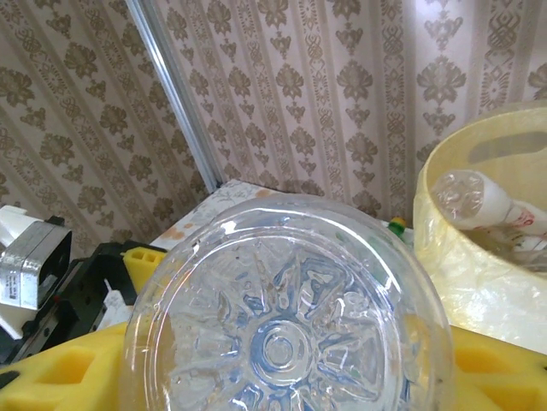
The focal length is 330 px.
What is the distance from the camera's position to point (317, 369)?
76mm

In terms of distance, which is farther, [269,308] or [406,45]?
[406,45]

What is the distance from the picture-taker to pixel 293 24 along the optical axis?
0.583 m

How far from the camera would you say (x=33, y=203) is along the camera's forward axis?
692 mm

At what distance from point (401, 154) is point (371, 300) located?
58.2 cm

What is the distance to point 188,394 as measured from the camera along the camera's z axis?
7.2 centimetres

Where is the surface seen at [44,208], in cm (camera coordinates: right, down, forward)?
(-49.7, 0.7, 71.0)

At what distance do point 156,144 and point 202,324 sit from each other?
34.44 inches

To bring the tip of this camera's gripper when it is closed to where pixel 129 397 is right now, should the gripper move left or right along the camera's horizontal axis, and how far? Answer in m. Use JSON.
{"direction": "left", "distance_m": 0.031}

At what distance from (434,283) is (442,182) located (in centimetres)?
10.5

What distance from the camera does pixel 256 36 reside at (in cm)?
64.4

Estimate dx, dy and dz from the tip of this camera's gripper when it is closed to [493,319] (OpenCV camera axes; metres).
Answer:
(0.147, 0.042, 0.132)

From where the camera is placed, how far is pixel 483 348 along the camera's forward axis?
0.071 metres

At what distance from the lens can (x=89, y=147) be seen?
0.753m

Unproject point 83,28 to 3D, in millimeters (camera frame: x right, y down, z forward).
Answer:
(-405, -370, 693)

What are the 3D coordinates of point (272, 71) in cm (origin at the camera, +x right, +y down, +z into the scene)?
(-0.8, -27.0, 67.4)

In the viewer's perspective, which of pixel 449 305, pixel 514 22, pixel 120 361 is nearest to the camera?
pixel 120 361

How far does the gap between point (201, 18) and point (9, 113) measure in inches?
16.51

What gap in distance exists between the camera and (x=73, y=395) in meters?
0.056

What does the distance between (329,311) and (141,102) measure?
86.7 cm

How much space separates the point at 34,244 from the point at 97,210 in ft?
2.162

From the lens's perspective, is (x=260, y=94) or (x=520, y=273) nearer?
(x=520, y=273)

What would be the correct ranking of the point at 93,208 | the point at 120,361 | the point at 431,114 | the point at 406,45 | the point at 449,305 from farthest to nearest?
the point at 93,208
the point at 431,114
the point at 406,45
the point at 449,305
the point at 120,361

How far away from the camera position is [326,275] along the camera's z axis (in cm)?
8.4

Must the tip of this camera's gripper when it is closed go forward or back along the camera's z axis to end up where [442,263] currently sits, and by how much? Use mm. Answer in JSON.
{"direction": "forward", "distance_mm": 168}

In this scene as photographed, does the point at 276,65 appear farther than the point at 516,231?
Yes

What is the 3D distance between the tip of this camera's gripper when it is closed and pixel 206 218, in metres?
0.803
